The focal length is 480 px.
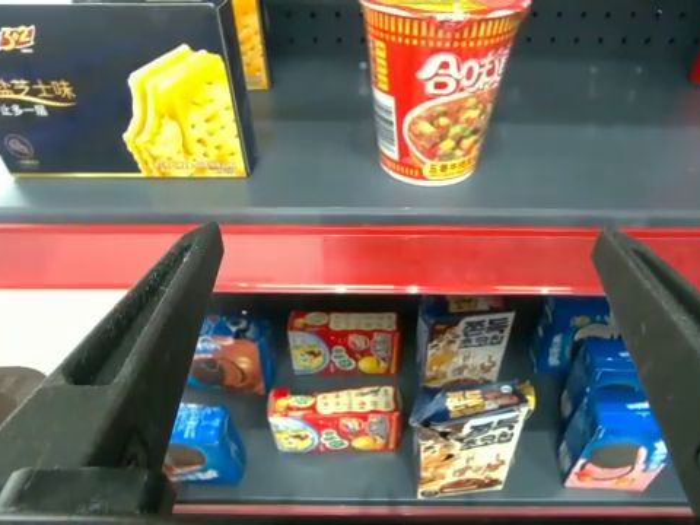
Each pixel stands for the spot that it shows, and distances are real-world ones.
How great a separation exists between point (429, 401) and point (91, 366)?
0.423 meters

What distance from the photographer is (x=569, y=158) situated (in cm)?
32.8

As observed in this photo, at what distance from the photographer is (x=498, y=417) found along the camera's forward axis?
474mm

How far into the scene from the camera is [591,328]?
0.623 m

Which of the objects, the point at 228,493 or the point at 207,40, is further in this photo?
the point at 228,493

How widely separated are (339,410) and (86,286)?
1.101ft

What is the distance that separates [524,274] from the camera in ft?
0.930

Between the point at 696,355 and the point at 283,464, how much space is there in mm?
592

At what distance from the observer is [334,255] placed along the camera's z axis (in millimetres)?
288

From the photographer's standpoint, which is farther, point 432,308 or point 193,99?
point 432,308

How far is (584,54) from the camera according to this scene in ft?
1.594

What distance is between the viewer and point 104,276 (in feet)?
0.988

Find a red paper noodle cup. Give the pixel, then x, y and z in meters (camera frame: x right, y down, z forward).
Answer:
(444, 88), at (0.052, -0.096, 0.261)

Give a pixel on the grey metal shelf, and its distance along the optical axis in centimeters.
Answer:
[633, 190], 29.6 centimeters

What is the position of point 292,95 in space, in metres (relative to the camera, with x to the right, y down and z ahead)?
(-0.050, -0.147, 0.424)

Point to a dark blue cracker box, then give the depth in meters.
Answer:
(108, 88), 0.286 meters

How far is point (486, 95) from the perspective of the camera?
27.3 centimetres

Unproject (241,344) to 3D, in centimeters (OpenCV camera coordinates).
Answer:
(-14.4, 11.0, 63.9)

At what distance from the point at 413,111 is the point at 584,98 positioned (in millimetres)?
218

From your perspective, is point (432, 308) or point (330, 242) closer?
point (330, 242)
